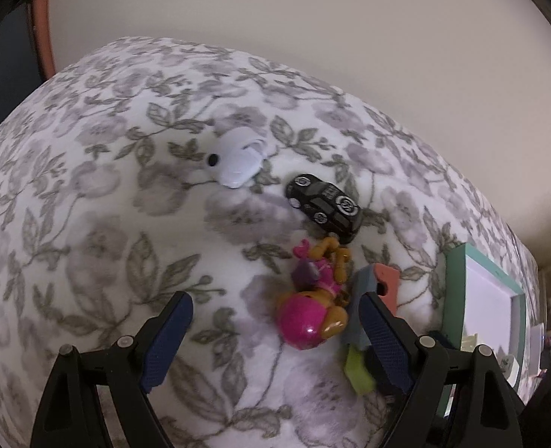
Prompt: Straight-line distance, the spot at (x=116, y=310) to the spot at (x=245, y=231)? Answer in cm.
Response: Straight line: 11.7 centimetres.

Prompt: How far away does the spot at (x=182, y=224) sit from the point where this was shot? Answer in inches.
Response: It's 6.7 inches away.

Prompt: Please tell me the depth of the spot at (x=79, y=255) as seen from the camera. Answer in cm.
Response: 13.5 centimetres.

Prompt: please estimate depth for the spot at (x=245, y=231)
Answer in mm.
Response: 178 millimetres or so.

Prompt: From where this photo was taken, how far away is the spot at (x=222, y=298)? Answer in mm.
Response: The spot at (x=222, y=298) sits about 151 millimetres away.

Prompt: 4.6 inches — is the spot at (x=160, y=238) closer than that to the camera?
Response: no

